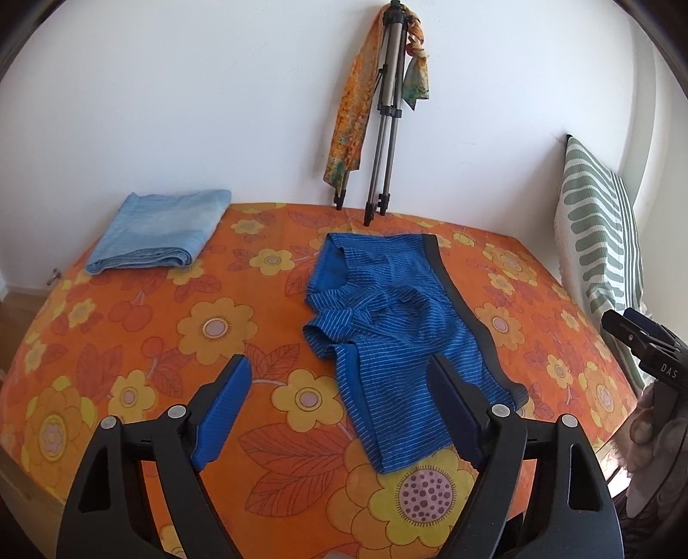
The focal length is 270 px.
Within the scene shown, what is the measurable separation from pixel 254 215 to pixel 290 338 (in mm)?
341

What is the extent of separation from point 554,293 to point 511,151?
395 mm

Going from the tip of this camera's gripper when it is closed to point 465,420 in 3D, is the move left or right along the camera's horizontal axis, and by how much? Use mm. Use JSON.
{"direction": "right", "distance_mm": 42}

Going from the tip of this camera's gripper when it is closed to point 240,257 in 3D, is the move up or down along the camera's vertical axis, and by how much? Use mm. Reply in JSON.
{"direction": "up", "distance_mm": 80}

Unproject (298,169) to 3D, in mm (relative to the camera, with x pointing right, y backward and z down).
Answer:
(-92, -551, -262)

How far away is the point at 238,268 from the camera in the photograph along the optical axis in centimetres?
38.9

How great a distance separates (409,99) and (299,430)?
0.61 metres

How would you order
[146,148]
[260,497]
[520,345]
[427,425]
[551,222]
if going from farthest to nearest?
1. [551,222]
2. [146,148]
3. [520,345]
4. [427,425]
5. [260,497]

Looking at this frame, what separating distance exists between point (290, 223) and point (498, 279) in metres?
0.45

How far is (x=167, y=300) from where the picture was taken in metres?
0.32

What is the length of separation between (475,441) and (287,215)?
54.7 cm

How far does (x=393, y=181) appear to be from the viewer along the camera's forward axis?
0.59 m

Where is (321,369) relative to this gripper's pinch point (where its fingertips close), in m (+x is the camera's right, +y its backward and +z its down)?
(-0.019, -0.142, 0.055)

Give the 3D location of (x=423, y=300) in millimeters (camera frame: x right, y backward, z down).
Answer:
(117, -355, 20)

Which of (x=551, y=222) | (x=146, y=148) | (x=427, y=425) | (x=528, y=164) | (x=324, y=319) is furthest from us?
(x=551, y=222)

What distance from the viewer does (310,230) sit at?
506 millimetres

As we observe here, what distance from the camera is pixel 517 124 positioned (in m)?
0.49

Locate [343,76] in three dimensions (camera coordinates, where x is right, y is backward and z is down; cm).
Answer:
(1.0, -42.1, -43.2)

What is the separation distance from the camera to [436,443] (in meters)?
0.20

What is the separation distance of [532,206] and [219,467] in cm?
96.3

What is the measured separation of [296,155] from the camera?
1.735ft

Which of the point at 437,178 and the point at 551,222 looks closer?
the point at 437,178

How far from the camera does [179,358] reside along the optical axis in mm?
251

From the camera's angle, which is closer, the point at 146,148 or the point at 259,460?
the point at 259,460

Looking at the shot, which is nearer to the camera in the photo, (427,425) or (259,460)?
(259,460)

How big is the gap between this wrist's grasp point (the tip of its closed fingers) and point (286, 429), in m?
0.14

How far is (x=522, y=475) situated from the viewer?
0.18m
